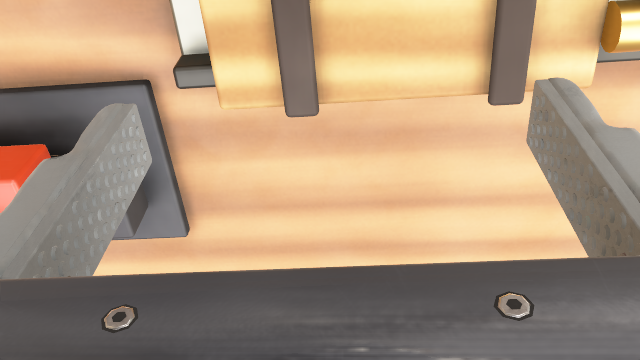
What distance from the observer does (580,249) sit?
1.018ft

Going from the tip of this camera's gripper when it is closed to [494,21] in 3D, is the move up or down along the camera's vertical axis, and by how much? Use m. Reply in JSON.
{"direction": "up", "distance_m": 0.034}

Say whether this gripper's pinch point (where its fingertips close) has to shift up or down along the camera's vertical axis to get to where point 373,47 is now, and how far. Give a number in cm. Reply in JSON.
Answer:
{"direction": "up", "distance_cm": 2.7}

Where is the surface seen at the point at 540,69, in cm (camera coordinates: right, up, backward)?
(7.4, 3.7, -18.9)

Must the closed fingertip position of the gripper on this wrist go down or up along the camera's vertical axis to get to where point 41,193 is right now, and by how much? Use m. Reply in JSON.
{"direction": "down", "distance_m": 0.020}

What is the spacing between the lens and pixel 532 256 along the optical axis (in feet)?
1.030

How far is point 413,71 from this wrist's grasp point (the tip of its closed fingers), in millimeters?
45

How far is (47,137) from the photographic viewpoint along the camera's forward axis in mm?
271

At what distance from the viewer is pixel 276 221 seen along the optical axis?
0.306 metres

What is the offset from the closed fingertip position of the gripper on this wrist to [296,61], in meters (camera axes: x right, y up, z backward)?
(-0.011, 0.022, -0.022)

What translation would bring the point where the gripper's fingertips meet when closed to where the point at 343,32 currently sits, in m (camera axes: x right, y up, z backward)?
(0.004, 0.032, -0.021)

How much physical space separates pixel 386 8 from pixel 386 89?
0.028 metres

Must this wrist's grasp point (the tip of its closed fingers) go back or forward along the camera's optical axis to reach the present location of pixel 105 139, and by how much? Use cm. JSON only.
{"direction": "back", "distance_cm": 1.9}

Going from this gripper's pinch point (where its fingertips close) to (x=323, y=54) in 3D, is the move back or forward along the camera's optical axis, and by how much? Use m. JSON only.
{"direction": "forward", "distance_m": 0.026}

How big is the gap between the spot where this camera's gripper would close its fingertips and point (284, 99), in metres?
0.036

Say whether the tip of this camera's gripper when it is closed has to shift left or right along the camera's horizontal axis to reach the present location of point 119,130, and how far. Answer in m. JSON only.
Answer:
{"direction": "left", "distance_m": 0.057}

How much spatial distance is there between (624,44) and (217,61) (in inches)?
5.11

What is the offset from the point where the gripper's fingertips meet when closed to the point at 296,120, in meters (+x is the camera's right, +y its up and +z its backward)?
(-0.015, 0.012, -0.108)

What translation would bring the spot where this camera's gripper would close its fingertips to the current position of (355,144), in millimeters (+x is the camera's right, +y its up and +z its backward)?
(14, 1, -114)

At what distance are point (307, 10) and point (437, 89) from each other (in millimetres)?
53
